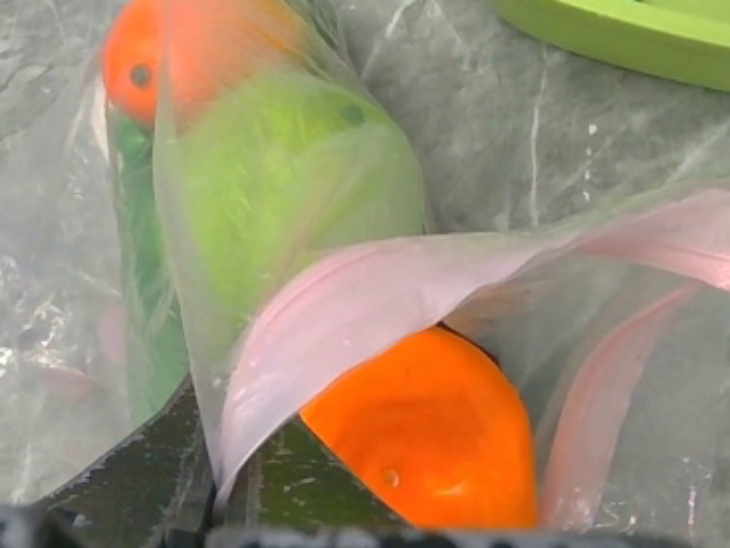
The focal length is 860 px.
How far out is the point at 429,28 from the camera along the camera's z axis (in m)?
0.388

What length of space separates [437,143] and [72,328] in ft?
0.584

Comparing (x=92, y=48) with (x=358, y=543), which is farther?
(x=92, y=48)

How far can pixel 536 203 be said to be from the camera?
0.364 m

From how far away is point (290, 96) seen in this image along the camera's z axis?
24.6 centimetres

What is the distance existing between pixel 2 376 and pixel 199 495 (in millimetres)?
319

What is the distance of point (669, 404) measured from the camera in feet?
1.122

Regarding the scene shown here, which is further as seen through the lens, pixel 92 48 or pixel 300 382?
pixel 92 48

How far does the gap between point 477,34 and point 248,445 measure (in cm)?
32.0

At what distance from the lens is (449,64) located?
1.257ft

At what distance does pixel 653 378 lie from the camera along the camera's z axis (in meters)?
0.344

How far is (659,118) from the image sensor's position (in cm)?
36.9

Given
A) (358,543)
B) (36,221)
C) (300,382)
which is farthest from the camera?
(36,221)

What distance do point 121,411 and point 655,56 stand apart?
0.253 meters

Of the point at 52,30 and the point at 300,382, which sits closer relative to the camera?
the point at 300,382

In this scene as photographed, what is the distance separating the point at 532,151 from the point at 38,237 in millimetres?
221

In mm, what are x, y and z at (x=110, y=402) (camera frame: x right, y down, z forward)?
(-109, 55, 357)

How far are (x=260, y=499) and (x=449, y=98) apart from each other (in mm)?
316

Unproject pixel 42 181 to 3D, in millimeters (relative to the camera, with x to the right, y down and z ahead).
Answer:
(-150, -43, 384)

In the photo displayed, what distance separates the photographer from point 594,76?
1.234ft

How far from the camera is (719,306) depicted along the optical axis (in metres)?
0.349

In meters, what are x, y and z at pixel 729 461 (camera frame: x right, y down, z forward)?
(0.136, 0.070, 0.336)

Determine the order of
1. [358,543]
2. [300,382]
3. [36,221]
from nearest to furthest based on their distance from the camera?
[358,543], [300,382], [36,221]
